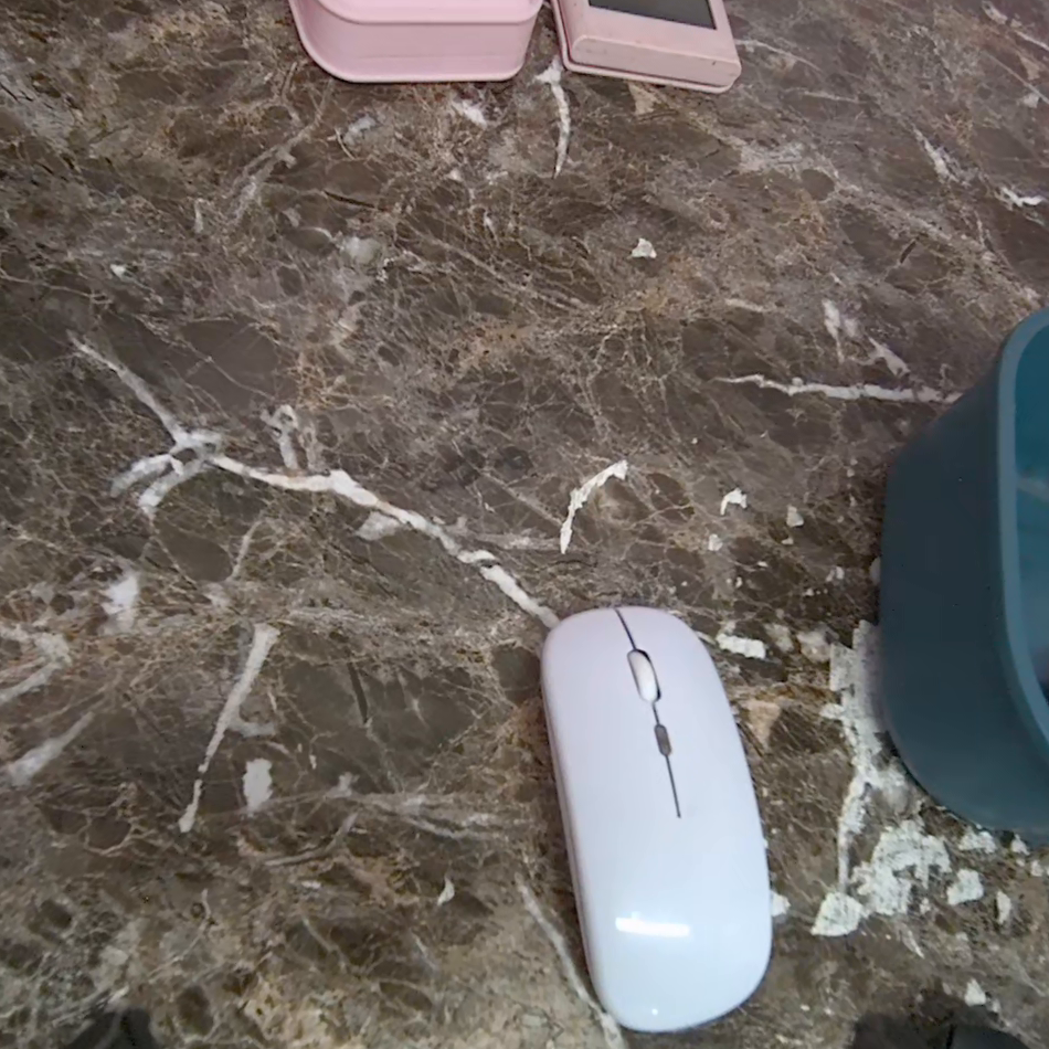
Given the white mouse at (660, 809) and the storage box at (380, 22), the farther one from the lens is the storage box.
